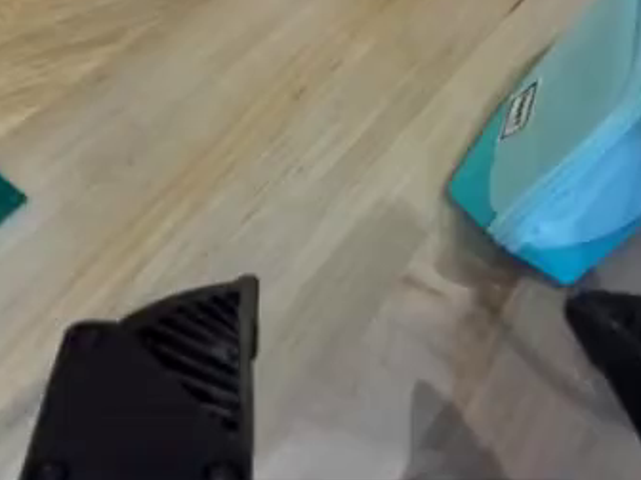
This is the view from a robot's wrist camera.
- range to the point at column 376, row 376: 0.304 m
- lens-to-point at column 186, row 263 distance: 0.306 m
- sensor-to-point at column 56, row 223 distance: 0.299 m
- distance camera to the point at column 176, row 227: 0.314 m
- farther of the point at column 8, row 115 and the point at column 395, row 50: the point at column 395, row 50
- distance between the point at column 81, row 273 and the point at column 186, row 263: 0.045 m
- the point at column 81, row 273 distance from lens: 0.291 m
